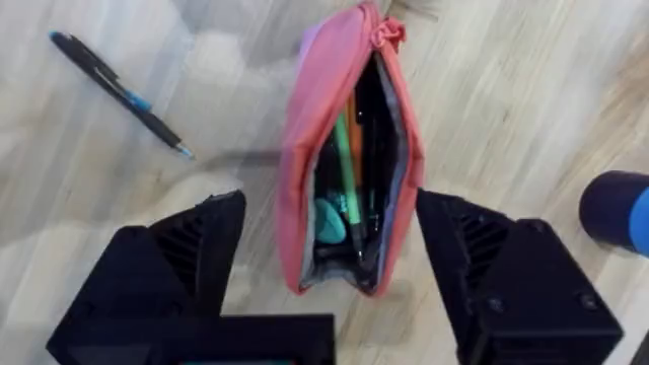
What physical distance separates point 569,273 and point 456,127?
23.0cm

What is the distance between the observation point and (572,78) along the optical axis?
0.356m

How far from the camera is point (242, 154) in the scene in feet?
1.097

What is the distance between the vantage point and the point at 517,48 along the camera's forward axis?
1.138 ft

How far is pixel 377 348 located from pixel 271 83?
276 millimetres

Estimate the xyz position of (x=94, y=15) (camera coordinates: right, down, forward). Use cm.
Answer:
(-19.5, -13.5, 30.9)

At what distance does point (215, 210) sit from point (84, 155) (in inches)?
8.45

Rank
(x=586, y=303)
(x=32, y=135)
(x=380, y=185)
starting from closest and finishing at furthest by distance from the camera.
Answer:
(x=586, y=303) < (x=380, y=185) < (x=32, y=135)

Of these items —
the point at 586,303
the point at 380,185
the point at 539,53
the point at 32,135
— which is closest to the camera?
the point at 586,303

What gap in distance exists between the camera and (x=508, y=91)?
351mm

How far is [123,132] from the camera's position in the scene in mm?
322

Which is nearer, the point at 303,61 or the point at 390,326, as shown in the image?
the point at 303,61

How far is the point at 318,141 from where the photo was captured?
249 millimetres

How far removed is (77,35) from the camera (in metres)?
0.310

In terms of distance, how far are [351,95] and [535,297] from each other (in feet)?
0.677

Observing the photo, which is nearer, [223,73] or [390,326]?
[223,73]

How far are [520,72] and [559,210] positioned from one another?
14.3cm

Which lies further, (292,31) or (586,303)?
(292,31)

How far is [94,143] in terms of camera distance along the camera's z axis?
321mm

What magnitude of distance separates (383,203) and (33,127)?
0.986 feet

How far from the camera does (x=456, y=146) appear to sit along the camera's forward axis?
35.3 cm

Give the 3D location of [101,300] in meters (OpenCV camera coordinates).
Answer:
(-0.081, 0.044, 0.131)

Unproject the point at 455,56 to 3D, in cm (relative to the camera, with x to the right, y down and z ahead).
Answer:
(11.7, -11.2, 34.2)
